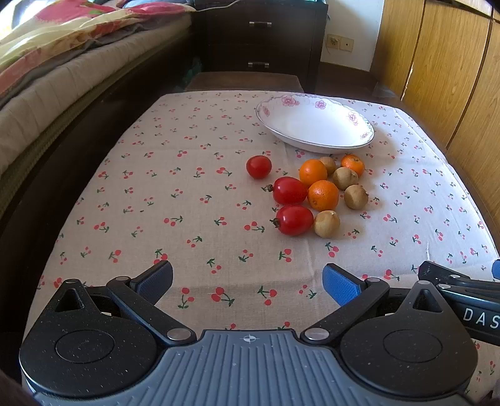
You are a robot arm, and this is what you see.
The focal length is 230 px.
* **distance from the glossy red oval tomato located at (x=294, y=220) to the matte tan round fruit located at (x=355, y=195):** 3.2 inches
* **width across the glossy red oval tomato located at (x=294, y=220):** 1.3 inches
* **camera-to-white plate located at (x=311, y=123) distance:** 14.1 inches
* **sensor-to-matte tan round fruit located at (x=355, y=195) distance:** 9.1 inches
